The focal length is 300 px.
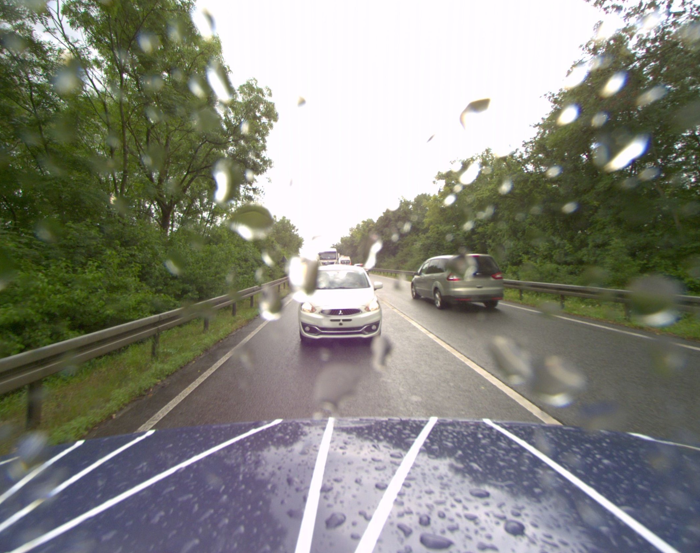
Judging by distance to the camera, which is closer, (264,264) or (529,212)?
(529,212)

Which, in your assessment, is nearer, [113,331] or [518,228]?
[113,331]

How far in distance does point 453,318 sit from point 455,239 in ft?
65.0

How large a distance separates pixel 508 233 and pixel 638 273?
28.0ft

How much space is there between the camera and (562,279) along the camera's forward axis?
12.4 m

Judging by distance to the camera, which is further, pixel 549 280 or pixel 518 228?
pixel 518 228

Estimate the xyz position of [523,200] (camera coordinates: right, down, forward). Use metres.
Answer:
(9.84, -4.35, 17.76)

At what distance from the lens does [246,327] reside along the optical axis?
7.93 metres

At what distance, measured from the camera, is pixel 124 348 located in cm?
395

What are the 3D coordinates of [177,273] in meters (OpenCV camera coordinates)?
(-4.88, -0.09, 8.23)

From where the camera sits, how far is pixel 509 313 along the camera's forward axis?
25.2 feet

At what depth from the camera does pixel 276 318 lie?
9372 millimetres

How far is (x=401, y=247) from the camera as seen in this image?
43.7m

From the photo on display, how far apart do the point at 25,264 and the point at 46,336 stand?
2021 mm

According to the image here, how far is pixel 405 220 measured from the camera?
48926mm

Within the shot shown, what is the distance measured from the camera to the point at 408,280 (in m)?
25.2

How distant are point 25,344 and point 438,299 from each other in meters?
9.24

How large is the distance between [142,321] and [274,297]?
27.7 ft

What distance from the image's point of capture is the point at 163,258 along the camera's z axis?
8.54 m

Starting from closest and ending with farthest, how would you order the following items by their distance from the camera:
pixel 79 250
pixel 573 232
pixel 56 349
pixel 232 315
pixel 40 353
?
1. pixel 40 353
2. pixel 56 349
3. pixel 79 250
4. pixel 232 315
5. pixel 573 232

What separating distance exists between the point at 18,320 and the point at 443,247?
28116mm

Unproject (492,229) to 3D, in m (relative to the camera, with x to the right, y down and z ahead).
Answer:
(9.36, -3.13, 20.49)

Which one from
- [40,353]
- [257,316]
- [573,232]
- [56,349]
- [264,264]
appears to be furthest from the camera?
[264,264]
